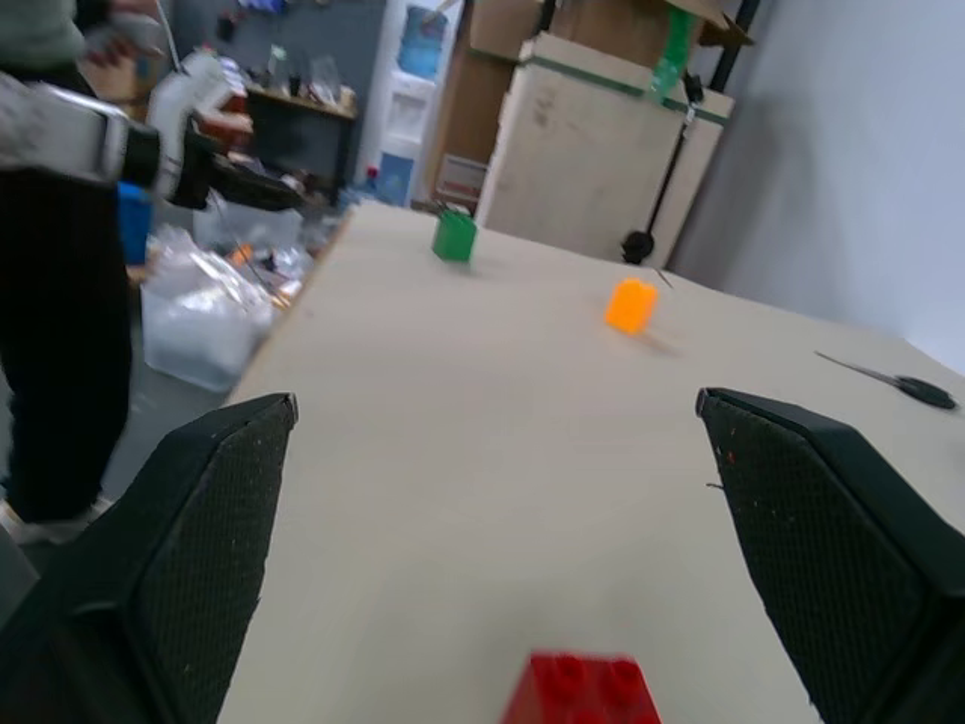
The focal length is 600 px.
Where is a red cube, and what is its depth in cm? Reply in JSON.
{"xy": [581, 688], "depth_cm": 14.3}
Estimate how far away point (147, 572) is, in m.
0.056
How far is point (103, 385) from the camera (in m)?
0.898
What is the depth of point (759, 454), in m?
0.085
